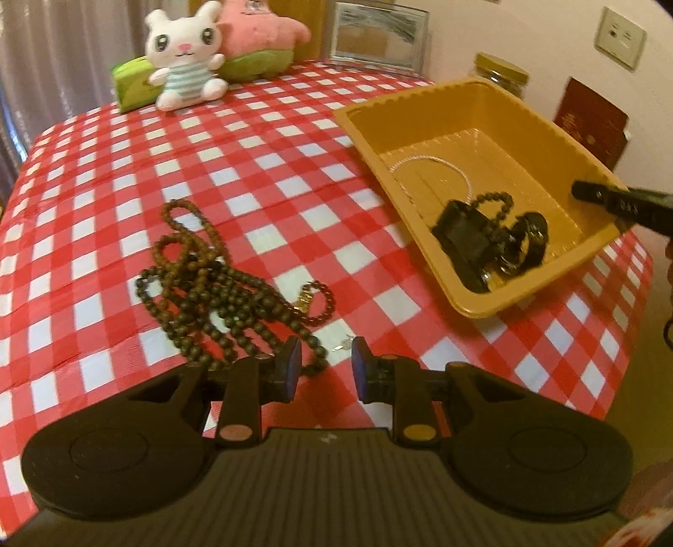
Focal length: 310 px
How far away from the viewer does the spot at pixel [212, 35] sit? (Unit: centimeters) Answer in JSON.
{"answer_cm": 36.2}
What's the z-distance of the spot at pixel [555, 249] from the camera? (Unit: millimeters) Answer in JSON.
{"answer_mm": 242}
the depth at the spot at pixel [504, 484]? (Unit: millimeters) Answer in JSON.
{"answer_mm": 39}
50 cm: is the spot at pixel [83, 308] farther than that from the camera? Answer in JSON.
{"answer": false}
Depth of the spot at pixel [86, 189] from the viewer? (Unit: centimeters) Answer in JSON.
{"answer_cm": 28.1}
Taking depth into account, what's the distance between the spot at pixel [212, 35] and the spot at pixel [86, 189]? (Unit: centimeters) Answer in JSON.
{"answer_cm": 29.7}
